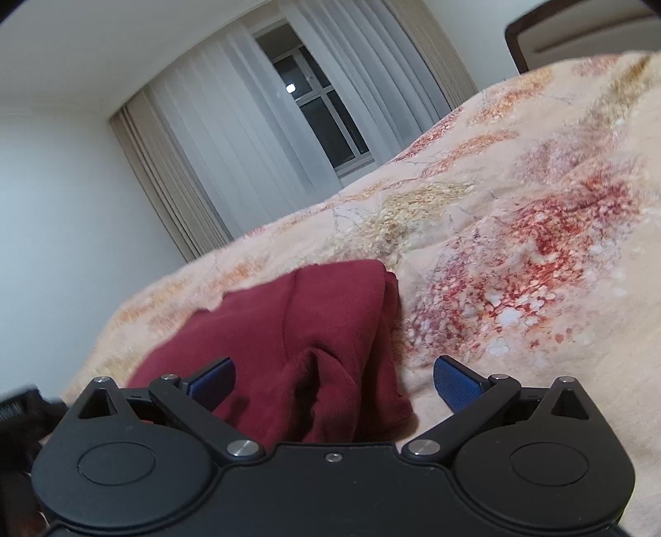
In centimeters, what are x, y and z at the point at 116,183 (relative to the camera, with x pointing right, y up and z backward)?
(-196.1, 90.5, -215.6)

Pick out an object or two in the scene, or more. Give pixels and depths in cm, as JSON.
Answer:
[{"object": "floral blanket", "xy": [537, 256], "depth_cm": 16.2}]

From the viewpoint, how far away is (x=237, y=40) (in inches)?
82.61

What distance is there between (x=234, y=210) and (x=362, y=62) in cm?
181.5

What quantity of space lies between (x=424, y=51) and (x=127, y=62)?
8.811 feet

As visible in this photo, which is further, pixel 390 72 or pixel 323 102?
pixel 323 102

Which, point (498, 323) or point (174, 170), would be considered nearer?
point (498, 323)

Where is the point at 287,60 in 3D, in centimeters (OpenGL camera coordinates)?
(-54.3, 254.5, -282.0)

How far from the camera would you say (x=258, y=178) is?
8.605ft

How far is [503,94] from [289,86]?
308.7 cm

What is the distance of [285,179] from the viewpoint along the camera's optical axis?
2630mm

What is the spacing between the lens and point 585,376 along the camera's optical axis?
3.19 inches

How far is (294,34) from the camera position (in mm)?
2369

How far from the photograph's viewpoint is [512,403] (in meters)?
0.075

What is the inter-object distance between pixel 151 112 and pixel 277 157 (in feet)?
4.662

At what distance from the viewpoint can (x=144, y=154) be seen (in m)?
2.420

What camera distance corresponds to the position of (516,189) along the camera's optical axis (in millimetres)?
270

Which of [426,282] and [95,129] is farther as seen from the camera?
[95,129]
